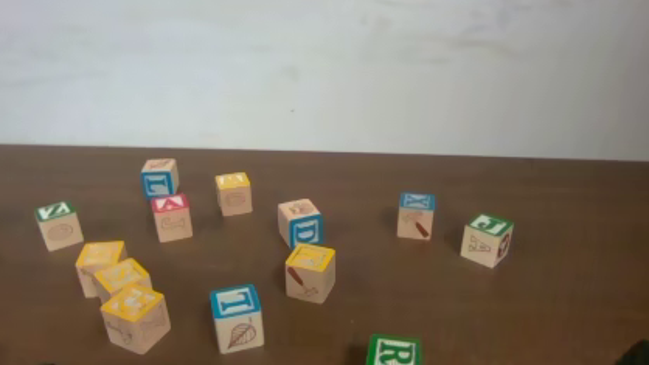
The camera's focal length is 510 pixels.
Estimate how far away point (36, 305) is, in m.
0.38
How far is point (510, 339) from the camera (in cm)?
35.0
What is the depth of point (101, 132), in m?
0.66
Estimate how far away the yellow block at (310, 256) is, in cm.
38.9
